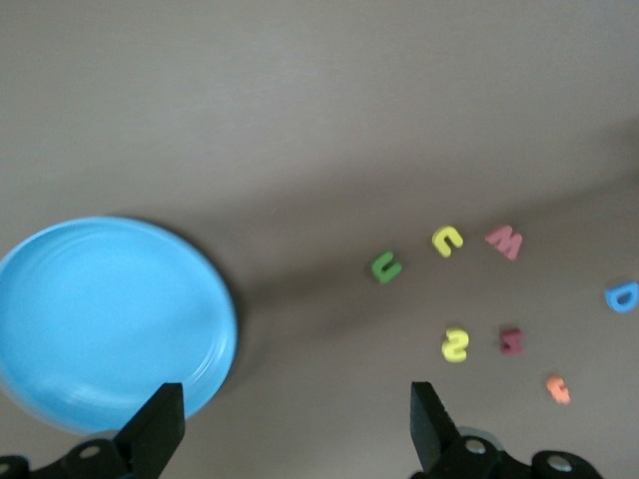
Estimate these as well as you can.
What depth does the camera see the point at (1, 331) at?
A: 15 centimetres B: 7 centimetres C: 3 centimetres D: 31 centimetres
D

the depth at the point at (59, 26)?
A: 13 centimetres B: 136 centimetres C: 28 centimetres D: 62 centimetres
C

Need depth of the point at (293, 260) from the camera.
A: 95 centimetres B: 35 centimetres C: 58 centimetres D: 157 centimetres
B

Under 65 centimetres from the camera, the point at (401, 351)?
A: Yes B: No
A

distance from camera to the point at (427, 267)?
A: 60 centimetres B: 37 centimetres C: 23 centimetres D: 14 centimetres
B

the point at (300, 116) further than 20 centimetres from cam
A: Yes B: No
A

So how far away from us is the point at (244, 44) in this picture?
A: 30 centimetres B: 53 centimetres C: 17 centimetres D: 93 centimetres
A

